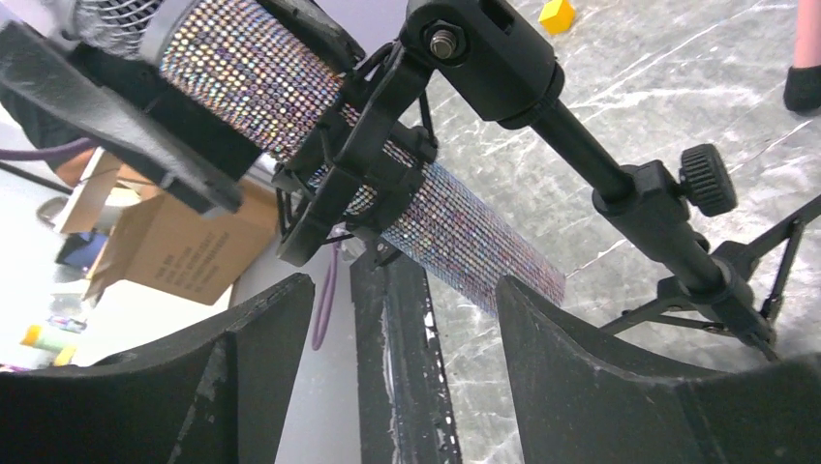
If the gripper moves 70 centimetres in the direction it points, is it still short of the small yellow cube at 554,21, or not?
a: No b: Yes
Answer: a
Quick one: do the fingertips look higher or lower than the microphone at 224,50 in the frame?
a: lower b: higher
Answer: a
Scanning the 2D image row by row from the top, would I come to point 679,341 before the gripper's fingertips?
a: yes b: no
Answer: b
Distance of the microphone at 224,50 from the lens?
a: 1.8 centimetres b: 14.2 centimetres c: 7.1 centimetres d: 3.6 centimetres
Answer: b
